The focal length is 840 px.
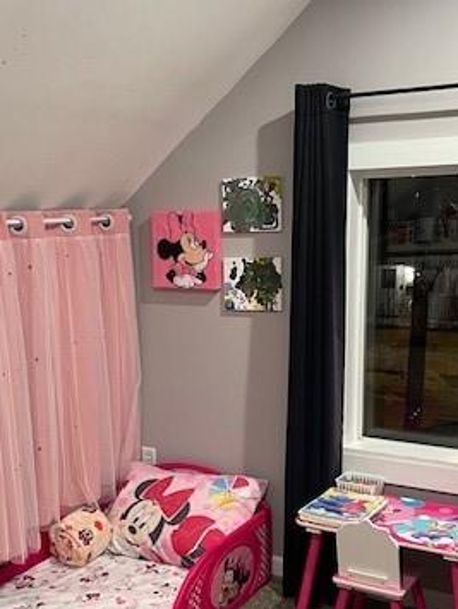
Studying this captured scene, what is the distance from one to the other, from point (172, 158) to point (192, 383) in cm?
92

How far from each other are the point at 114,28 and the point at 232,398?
152 centimetres

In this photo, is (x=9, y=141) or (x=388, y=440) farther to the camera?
(x=388, y=440)

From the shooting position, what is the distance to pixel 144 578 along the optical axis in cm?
292

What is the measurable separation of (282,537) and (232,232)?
123 centimetres

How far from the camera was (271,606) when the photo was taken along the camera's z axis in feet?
10.1

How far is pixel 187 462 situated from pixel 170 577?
64 centimetres

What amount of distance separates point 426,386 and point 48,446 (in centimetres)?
143

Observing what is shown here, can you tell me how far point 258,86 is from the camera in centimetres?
320

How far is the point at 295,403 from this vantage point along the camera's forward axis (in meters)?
3.05

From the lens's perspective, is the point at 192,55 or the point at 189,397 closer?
the point at 192,55

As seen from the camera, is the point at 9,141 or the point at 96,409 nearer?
the point at 9,141

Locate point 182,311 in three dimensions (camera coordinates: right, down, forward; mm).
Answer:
(-191, 30, 3447)

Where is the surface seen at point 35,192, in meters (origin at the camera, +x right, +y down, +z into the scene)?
(-0.69, -0.39, 2.98)

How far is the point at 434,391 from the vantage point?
319 cm

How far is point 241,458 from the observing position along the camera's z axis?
3389 mm

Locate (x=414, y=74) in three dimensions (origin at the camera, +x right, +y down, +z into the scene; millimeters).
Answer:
(622, -772, 2911)

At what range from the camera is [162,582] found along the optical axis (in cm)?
290

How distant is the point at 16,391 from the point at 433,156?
1623mm

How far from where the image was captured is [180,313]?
3452mm

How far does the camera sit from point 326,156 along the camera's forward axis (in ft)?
9.59
